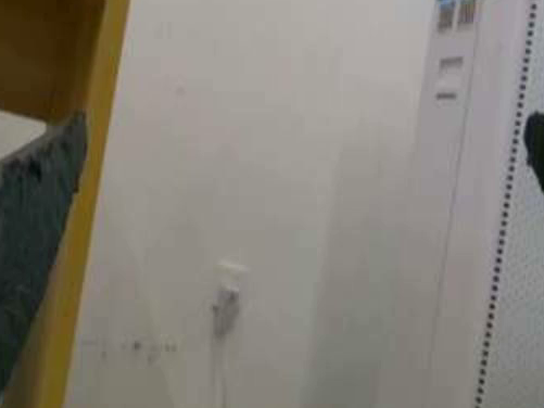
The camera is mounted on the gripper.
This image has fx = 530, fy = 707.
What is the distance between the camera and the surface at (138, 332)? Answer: 134.4cm
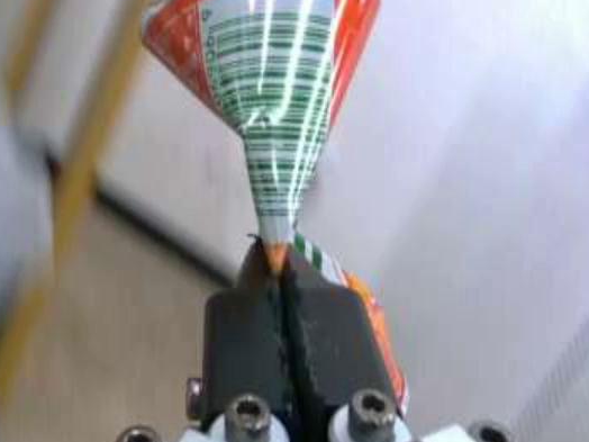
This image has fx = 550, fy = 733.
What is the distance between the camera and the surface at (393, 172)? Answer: 146.8cm
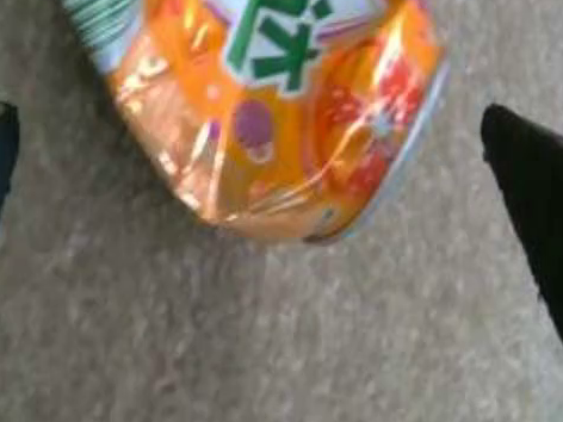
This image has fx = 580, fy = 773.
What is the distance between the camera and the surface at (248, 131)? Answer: 12.6cm
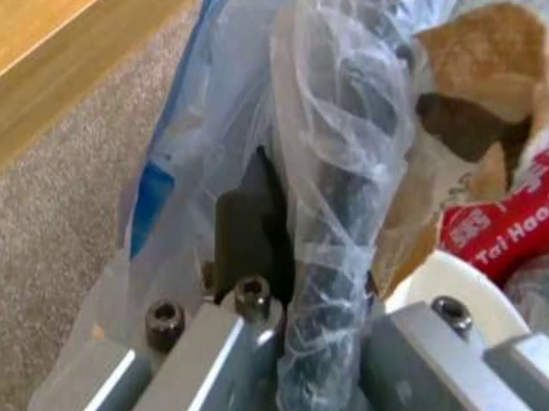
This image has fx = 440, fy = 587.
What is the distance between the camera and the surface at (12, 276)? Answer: 29.7cm
